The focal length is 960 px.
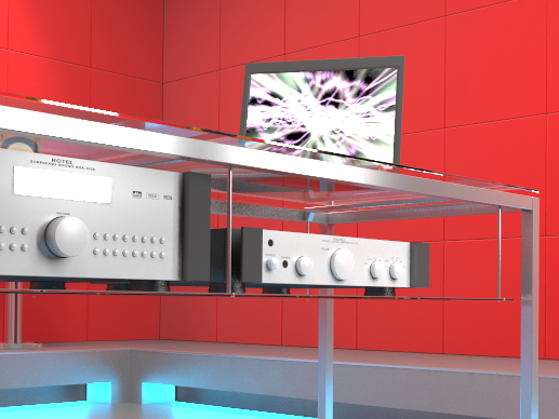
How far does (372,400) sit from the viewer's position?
3417mm

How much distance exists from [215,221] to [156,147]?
412 centimetres

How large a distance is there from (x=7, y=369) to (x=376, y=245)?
2.84m

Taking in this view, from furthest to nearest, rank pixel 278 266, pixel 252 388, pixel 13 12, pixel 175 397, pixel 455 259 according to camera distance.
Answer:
1. pixel 13 12
2. pixel 175 397
3. pixel 455 259
4. pixel 252 388
5. pixel 278 266

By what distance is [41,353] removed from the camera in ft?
13.5

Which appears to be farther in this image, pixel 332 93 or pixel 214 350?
pixel 214 350

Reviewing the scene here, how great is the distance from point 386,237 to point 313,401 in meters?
0.94

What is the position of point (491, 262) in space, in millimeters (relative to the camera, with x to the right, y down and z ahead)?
(899, 227, 4040)

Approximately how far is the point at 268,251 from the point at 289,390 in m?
2.43

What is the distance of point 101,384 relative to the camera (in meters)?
4.42

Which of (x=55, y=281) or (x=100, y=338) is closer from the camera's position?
(x=55, y=281)

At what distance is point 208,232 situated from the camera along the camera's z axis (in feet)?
4.18

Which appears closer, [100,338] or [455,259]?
[455,259]

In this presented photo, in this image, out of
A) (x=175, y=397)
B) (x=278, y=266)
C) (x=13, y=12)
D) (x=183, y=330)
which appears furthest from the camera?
(x=183, y=330)

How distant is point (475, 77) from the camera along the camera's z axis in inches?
165

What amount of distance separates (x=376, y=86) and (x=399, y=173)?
420 millimetres

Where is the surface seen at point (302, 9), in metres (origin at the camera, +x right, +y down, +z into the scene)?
(0.12, -1.01, 4.95)

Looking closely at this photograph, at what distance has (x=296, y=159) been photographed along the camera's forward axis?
136 cm

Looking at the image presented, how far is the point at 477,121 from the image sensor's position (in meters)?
4.15

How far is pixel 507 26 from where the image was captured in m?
4.08

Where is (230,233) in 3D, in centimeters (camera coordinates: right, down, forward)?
(-7, 3, 130)

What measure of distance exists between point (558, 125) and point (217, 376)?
174 centimetres

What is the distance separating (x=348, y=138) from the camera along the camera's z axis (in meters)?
1.94
